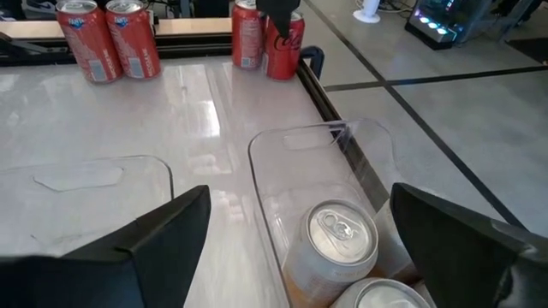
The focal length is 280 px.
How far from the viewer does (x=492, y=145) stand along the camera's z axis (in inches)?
68.51

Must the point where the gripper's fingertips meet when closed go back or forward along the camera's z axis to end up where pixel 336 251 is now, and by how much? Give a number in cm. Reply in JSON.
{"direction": "forward", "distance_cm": 9.5}

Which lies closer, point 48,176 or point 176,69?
point 48,176

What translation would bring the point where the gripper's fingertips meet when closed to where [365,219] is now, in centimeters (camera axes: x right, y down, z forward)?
(6.2, 3.4, 11.3)

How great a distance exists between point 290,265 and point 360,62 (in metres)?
2.258

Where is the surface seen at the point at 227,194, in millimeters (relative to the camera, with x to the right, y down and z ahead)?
(-63, 54, 372)

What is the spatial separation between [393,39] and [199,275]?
280.6 cm

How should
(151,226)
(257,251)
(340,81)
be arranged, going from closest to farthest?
(151,226), (257,251), (340,81)

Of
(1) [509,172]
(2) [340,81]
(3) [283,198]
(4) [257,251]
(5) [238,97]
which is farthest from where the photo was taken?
(2) [340,81]

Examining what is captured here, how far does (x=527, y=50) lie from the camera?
2712 mm

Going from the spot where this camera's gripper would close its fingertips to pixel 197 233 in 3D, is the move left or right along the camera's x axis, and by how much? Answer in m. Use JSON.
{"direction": "left", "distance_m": 0.038}

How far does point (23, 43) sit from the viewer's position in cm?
50.8

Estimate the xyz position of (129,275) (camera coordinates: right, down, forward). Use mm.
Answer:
(-32, 27, 61)

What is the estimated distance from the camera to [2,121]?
41.8 centimetres

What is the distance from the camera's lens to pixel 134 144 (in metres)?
0.413

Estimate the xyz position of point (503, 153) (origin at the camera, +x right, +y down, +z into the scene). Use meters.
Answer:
(1.413, -0.005, 1.701)

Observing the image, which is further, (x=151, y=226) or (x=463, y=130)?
(x=463, y=130)

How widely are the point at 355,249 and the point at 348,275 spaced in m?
0.020

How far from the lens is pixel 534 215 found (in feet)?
4.638

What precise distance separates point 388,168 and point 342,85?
5.567ft

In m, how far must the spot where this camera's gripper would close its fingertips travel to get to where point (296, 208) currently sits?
0.265

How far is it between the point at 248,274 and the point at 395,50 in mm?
2593

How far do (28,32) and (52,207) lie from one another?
1.528 ft

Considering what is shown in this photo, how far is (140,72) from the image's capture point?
1.614 feet

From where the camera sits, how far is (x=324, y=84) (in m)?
1.975

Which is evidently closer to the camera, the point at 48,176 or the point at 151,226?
the point at 151,226

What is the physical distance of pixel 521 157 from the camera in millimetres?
1692
